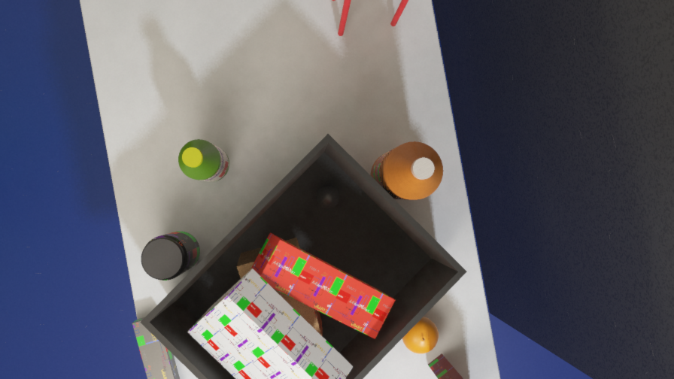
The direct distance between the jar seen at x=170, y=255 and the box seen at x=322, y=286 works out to 25 cm.
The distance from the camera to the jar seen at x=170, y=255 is 105 cm.
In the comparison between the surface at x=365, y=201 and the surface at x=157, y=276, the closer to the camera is the surface at x=157, y=276.
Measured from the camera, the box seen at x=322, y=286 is 100 cm away.
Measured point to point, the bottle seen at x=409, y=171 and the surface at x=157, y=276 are 44 cm apart.
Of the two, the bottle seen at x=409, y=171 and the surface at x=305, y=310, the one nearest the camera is the bottle seen at x=409, y=171.
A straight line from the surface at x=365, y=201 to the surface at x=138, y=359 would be 117 cm long.
